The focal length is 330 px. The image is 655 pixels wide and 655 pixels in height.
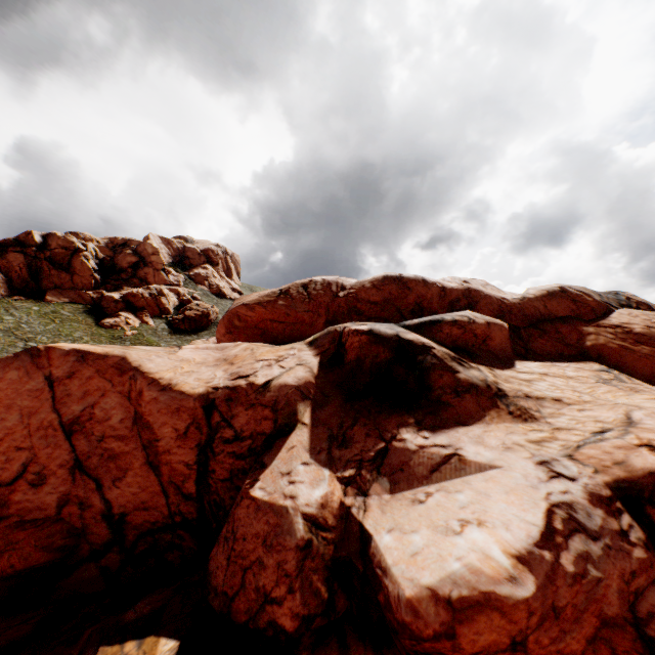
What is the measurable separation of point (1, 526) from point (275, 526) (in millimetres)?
13689

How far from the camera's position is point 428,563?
8.56 metres

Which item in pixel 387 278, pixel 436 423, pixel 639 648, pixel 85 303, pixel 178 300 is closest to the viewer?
pixel 639 648

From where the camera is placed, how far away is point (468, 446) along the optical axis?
1266 cm

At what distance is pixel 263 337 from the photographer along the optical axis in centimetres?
2570

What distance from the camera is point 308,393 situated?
53.1ft

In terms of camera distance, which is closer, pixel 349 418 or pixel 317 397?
pixel 349 418

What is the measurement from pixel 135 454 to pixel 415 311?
1844 cm

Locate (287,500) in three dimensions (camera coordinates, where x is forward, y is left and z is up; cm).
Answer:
(1091, 135, -578)

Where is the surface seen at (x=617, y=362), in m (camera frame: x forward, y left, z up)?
(19.91, -17.64, -2.15)

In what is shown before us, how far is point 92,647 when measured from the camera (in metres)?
10.4

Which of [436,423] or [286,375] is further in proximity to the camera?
[286,375]

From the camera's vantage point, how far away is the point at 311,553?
10227mm

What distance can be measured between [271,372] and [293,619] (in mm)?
9973

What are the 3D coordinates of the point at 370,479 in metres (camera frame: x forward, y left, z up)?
(12.48, -1.66, -5.79)

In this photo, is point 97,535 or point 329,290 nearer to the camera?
point 97,535

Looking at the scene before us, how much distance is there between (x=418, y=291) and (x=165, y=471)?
18374 millimetres

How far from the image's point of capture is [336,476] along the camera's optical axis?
12523 mm

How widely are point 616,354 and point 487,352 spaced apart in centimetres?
805

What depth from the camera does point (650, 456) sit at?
10.1 metres

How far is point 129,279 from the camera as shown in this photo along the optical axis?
66.5 meters

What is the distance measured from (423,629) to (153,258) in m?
75.8

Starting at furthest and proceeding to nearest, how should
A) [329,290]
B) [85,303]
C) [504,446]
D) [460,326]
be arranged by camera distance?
[85,303] > [329,290] > [460,326] > [504,446]
